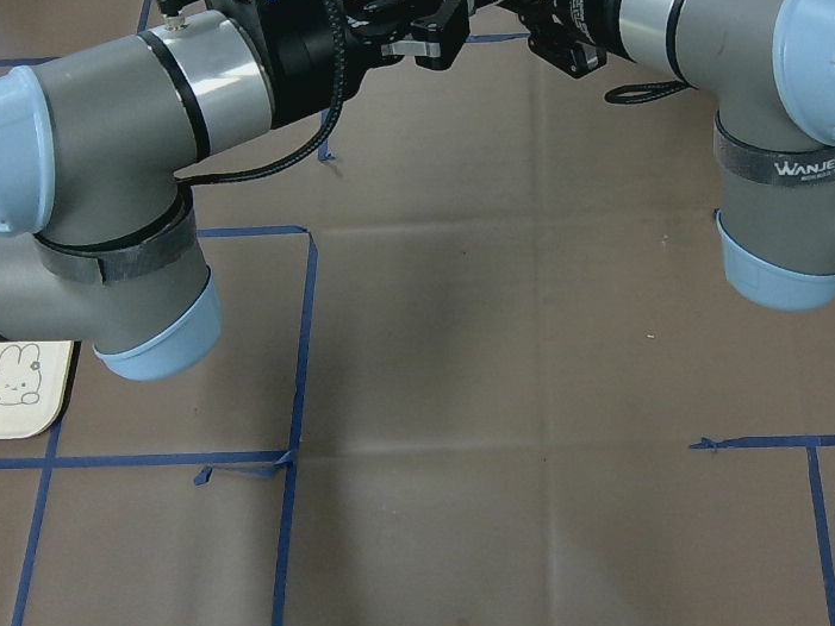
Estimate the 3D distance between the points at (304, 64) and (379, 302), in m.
0.42
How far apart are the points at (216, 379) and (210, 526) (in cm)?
14.0
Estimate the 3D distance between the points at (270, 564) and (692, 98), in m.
0.65
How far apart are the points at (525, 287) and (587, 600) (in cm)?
30.1
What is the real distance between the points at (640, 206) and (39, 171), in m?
0.61
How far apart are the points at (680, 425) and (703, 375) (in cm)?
5.3
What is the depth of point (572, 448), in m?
0.79
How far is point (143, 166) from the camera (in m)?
0.43
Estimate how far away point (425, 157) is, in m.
0.93
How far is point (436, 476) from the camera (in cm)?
78.0
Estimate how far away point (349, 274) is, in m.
0.87
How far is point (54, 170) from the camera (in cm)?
39.9
